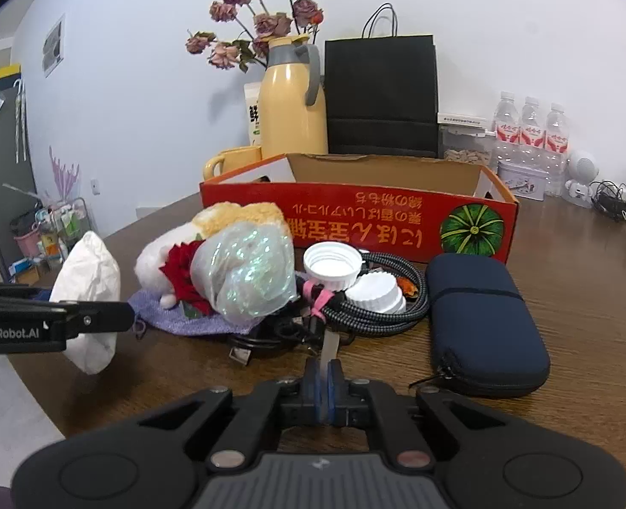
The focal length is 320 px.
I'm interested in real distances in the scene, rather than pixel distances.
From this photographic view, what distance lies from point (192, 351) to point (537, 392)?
0.740 ft

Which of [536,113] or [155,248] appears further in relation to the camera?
[536,113]

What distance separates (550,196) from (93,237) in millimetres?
811

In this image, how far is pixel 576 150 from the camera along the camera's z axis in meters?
0.520

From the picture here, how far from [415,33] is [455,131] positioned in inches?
12.03

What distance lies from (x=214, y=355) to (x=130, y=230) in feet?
1.239

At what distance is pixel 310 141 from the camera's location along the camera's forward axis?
60.2 cm

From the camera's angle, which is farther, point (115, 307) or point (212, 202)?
point (212, 202)

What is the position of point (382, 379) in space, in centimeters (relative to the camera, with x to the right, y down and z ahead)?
(4.0, 7.0, 16.7)

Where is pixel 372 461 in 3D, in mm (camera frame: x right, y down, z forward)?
(11, 39, 51)

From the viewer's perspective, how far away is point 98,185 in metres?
1.363

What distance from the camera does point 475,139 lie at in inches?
21.65

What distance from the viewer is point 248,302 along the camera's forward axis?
0.170 meters

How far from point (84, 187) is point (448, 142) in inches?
70.72

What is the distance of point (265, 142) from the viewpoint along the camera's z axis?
0.622 metres

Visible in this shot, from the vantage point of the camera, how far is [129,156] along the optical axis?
46.48 inches

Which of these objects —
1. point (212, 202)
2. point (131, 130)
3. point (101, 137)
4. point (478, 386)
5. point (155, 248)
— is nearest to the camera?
point (478, 386)

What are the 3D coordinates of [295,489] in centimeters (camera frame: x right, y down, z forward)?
(-0.3, 4.0, 4.3)

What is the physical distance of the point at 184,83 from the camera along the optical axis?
932 millimetres

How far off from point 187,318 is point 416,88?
24.20 inches

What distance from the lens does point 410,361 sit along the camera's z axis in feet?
0.582

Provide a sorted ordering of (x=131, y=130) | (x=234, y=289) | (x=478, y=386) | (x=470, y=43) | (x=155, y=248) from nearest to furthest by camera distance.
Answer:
(x=478, y=386)
(x=234, y=289)
(x=155, y=248)
(x=470, y=43)
(x=131, y=130)

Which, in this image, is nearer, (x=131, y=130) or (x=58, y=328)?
(x=58, y=328)
